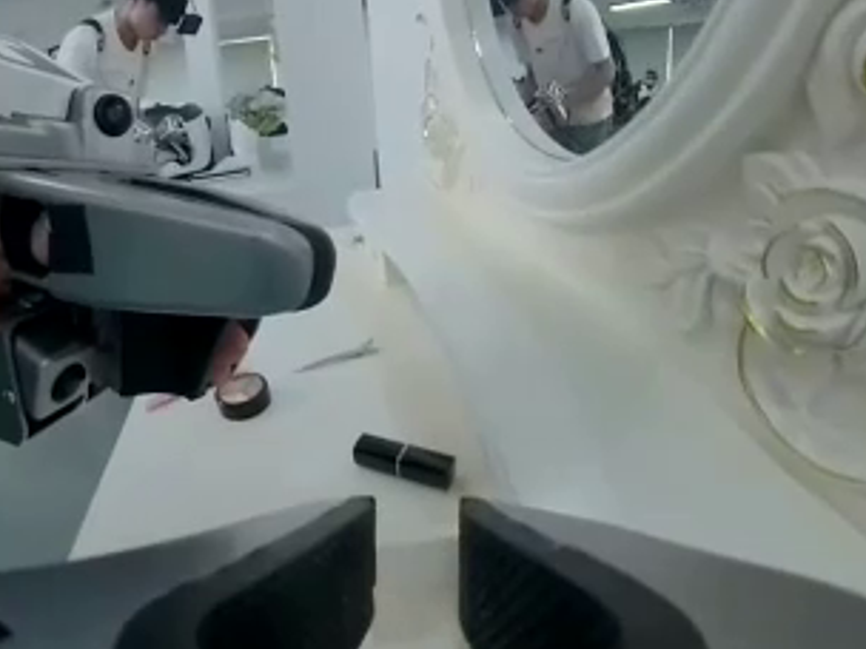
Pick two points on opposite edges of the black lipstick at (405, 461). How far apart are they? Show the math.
Physical span ≈ 7.6 cm
Opposite edges: (353, 448), (455, 475)
Span in the image = √((455 − 353)² + (475 − 448)²) = 106 px
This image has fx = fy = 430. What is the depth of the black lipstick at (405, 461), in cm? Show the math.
Distance from the camera = focal length × physical span ÷ span in the image = 430 × 7.6 ÷ 106 = 30.8 cm
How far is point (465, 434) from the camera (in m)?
0.327
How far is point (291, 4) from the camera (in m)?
1.027
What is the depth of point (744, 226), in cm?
17.3
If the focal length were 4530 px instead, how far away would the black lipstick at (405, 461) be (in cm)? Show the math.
Distance from the camera = focal length × physical span ÷ span in the image = 4530 × 7.6 ÷ 106 = 324.8 cm
